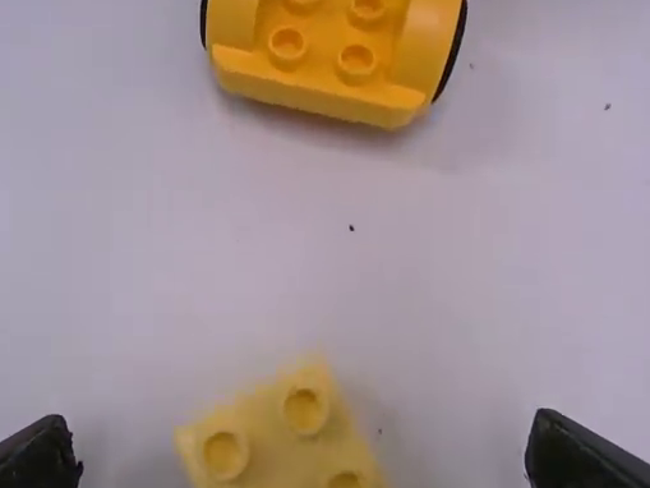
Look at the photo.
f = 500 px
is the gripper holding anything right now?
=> no, nothing that i can see
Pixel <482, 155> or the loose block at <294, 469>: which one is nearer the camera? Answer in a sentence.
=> Pixel <482, 155> and the loose block at <294, 469> differ in depth, and the closer of them is the loose block at <294, 469>.
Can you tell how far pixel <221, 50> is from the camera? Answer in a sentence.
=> The z-distance from the camera to pixel <221, 50> is 4.6 inches.
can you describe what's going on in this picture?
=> two studded toy building pieces sit on a plain, light surface, with one near the top and one near the bottom. the top piece looks like a vehicle base with wheels on its sides, and a few tiny dark specks are scattered around. dark gripper tips poke in at the lower corners.
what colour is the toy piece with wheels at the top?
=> it's yellow, with a slightly orange tint.
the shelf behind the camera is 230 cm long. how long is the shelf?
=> 230 cm
